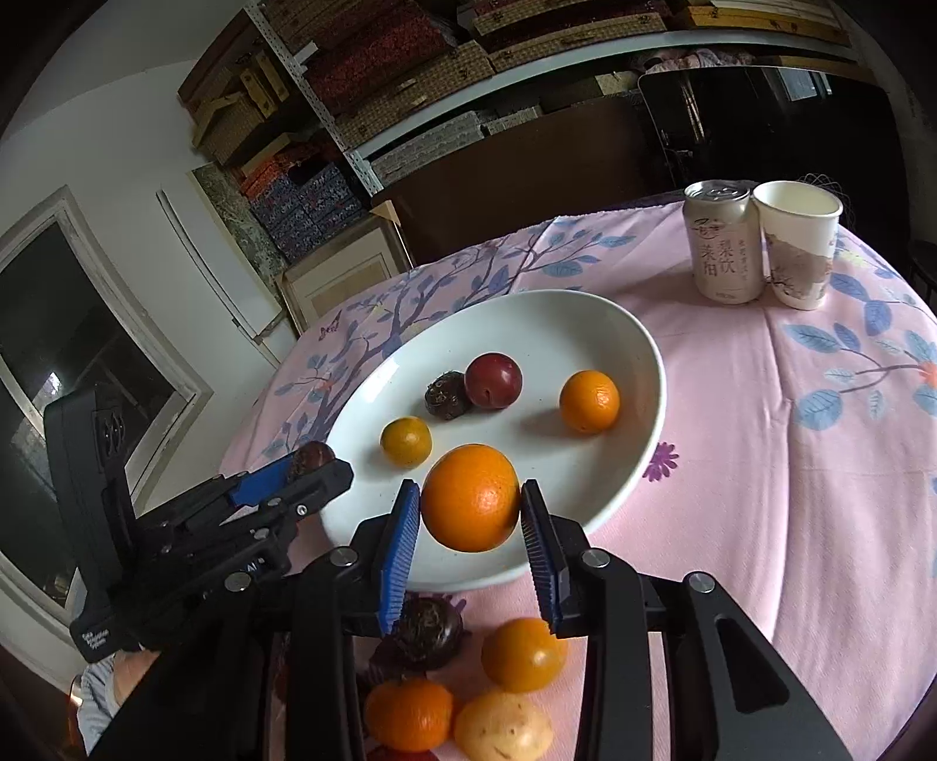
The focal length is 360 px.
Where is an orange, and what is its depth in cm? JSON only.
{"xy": [469, 500], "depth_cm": 11.0}
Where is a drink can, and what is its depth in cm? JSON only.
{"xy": [720, 215], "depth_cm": 18.3}
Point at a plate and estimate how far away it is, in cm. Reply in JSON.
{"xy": [557, 334], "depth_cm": 28.4}
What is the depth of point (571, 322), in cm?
27.4
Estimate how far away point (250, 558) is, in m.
0.11
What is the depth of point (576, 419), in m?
0.20
